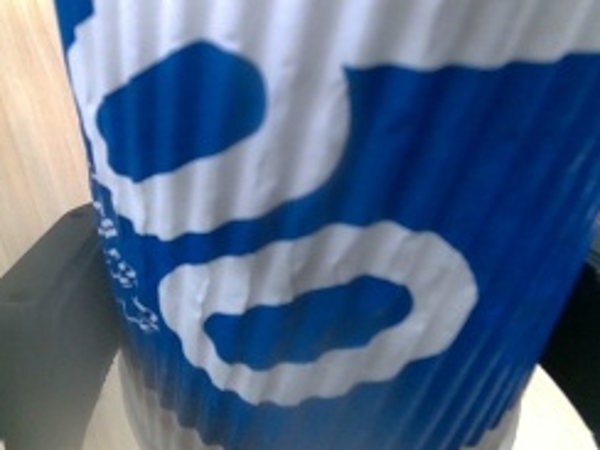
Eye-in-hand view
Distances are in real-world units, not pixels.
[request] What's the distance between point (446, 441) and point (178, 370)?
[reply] About 3.5 cm
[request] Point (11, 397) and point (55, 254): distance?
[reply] About 2.0 cm
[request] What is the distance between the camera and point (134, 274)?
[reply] About 6.2 cm
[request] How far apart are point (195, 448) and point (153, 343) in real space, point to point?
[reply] About 1.7 cm
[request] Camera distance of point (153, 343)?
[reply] About 6.6 cm
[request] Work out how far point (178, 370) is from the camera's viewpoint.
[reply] About 6.6 cm
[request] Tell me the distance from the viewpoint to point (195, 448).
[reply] About 7.2 cm
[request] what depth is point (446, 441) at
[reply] About 7.1 cm
